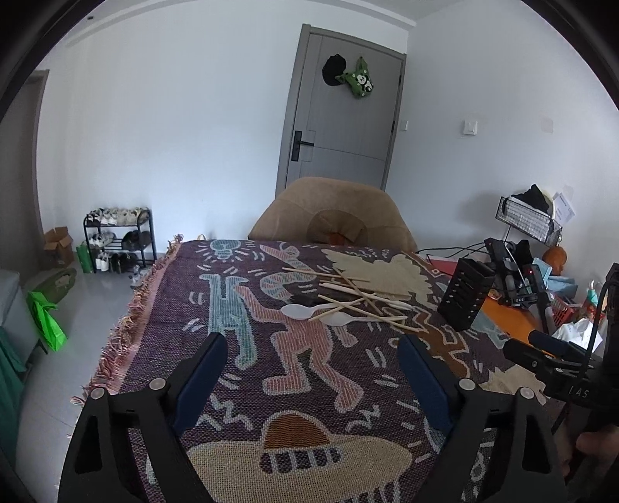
- In this image, which is closer: the surface at (x=197, y=193) or the black slotted holder at (x=466, y=294)?
= black slotted holder at (x=466, y=294)
- Tell me by how much the surface at (x=288, y=211) is farther from the camera than the patterned cloth at (x=247, y=371). Answer in centimeters.
= 50.8
- Determine whether the surface at (x=224, y=426) or the surface at (x=260, y=322) is closer to the camera.
= surface at (x=224, y=426)
- Give me the direct distance from the black slotted holder at (x=466, y=294) to the patterned cloth at (x=247, y=371). Answer in centimeters.
= 38.1
- How do the surface at (x=388, y=214) and the surface at (x=296, y=286) compare, which is closer to the camera?
= surface at (x=296, y=286)
- What's the distance to the surface at (x=149, y=134) from the camera position, in centimeters?
= 126.1
